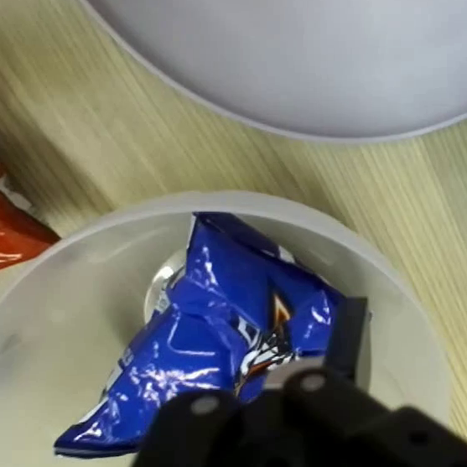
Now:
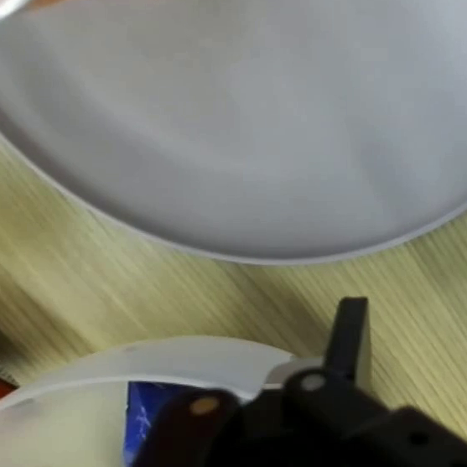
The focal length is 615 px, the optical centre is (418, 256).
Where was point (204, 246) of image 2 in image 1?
[245, 118]
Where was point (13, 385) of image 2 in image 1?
[49, 227]
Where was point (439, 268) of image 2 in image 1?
[440, 162]
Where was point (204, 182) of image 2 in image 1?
[250, 58]
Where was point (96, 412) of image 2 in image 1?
[113, 264]
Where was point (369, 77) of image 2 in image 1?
out of view
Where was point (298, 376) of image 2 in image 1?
on the gripper
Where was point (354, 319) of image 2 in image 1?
on the gripper
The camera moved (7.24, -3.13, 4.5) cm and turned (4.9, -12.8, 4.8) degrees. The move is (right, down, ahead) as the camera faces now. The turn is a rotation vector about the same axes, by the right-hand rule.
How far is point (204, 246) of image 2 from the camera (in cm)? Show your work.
In image 1: (245, 118)
Lens distortion: small
Without the rotation = (245, 118) rotated by (-4.9, 12.8, -4.8) degrees = (380, 185)
Shift in x = 380 - 204 = 176 px
Pixels from centre = 380 - 418 = -38 px
Depth = (focal length · move right - pixels from centre · move ahead) / shift = (615 · 7.24 - (-38) · 4.5) / 176 = (4452.6 - (-171)) / 176 = 4623.6 / 176 = 26.3 cm
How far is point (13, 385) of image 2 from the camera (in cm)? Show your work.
In image 1: (49, 227)
Lens distortion: small
Without the rotation = (49, 227) rotated by (-4.9, 12.8, -4.8) degrees = (217, 303)
Shift in x = 217 - 13 = 204 px
Pixels from centre = 217 - 418 = -201 px
Depth = (focal length · move right - pixels from centre · move ahead) / shift = (615 · 7.24 - (-201) · 4.5) / 204 = (4452.6 - (-904.5)) / 204 = 5357.1 / 204 = 26.3 cm
